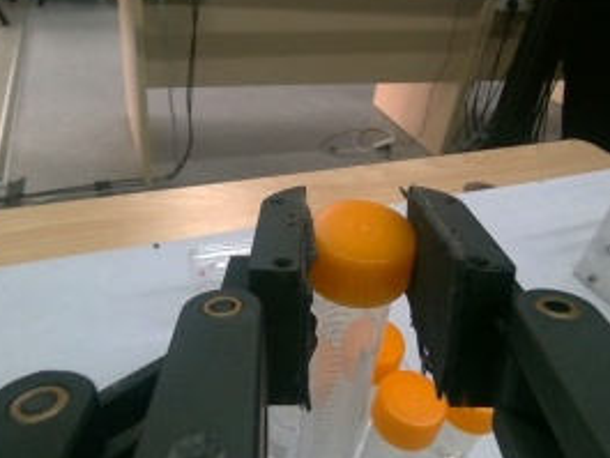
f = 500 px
Query: Judging by depth only, is the spot at 369,146 nearer to the viewer than the spot at 10,378?
Result: Nope.
Query: Is the spot at 86,84 or the spot at 298,166 the nearer one?
Result: The spot at 298,166.
Query: which is deeper the spot at 238,353 or the spot at 447,79
Result: The spot at 447,79.
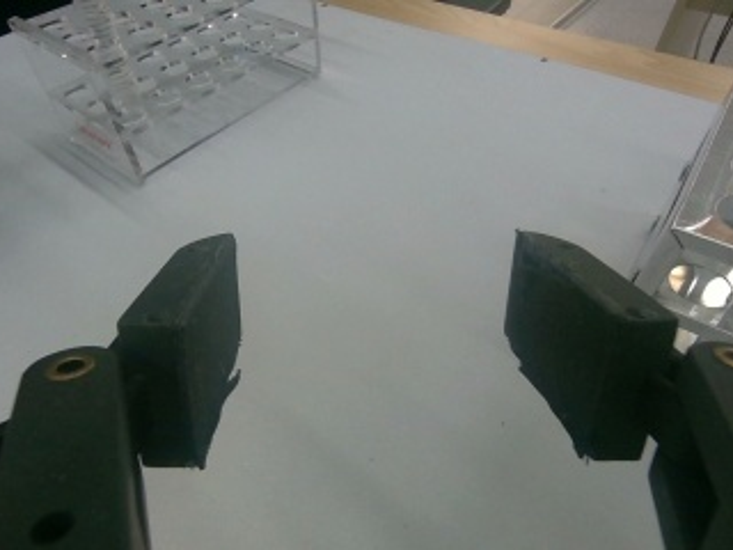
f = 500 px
Query: Judging by depth only, is the bare white table seen at 374,173 nearer to the viewer than the spot at 578,40?
Result: Yep.
Query: Is the spot at 60,191 or the spot at 358,83 the nearer one?
Result: The spot at 60,191.
Query: which is deeper the spot at 218,294 or the spot at 282,237
Result: The spot at 282,237.
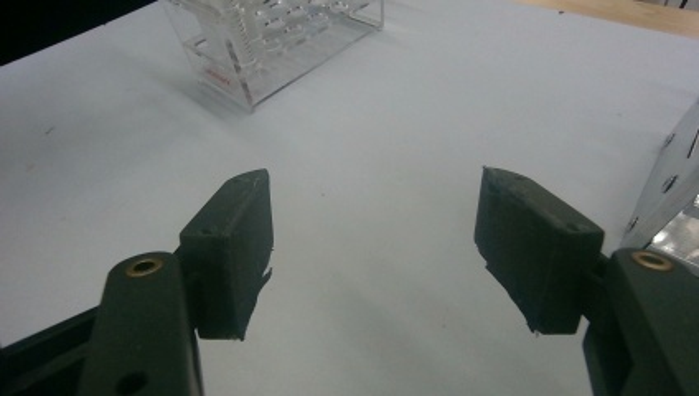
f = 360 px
Query: Judging by depth only, is the spot at 515,309 nearer to the viewer than the spot at 173,212?
Result: Yep.
Query: Is the spot at 35,124 or the spot at 577,188 the nearer one?
Result: The spot at 577,188.
Query: which is deeper the spot at 408,159 or the spot at 256,370
Result: The spot at 408,159.
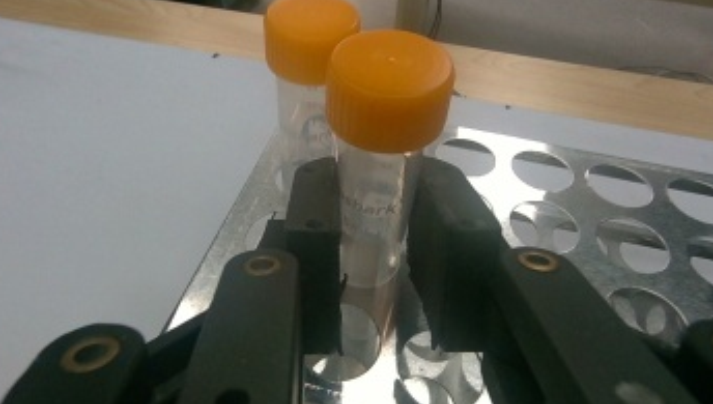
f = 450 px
Query: Judging by depth only, is the perforated metal rack seen at 629,233 nearer to the viewer than the spot at 403,166?
Result: Nope.
Query: Is the spot at 641,206 or the spot at 299,270 the nearer one?
Result: The spot at 299,270.
Query: which is deeper the spot at 525,226 or the spot at 338,7
Result: The spot at 525,226.
